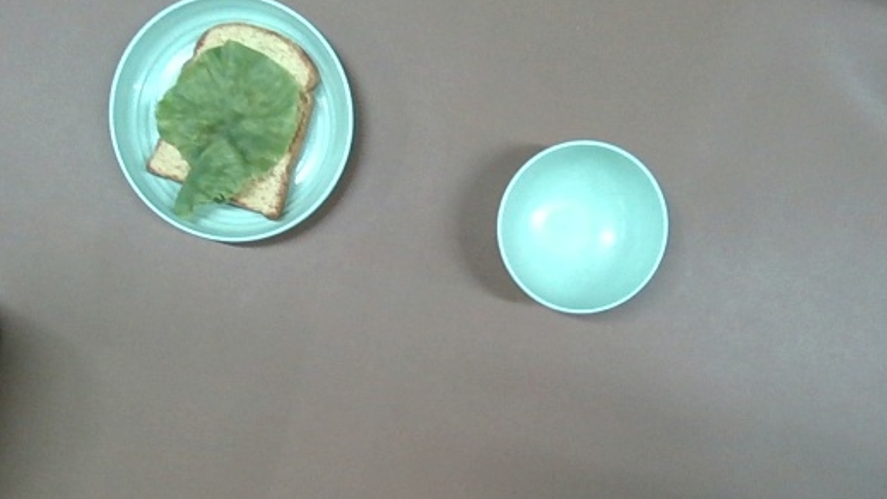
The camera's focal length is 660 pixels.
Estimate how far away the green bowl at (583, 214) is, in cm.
52.1
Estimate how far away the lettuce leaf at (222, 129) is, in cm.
54.4
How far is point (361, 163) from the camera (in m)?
0.567
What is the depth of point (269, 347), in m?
0.583
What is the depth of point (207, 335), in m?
0.582
